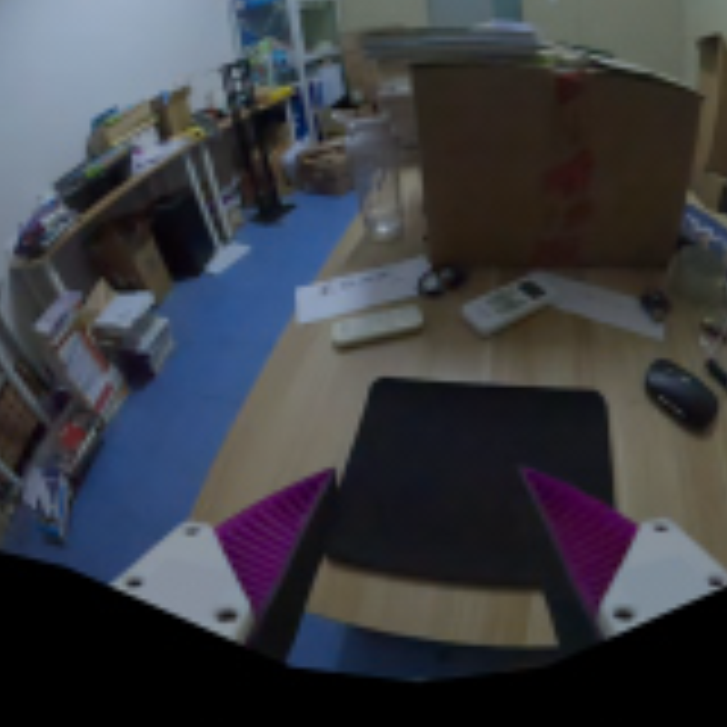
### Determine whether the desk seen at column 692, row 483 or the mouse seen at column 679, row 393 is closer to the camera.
Closer: the desk

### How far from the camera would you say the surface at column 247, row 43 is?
Roughly 2.44 m.

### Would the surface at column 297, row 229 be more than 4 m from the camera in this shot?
no

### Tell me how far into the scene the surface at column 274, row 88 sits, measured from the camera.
Roughly 2.55 m from the viewpoint.

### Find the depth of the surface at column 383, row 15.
Its depth is about 2.57 m.

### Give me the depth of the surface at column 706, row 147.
The camera is 1.22 m from the surface at column 706, row 147.

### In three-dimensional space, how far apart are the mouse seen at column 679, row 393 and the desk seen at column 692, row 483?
That's roughly 0.10 m.

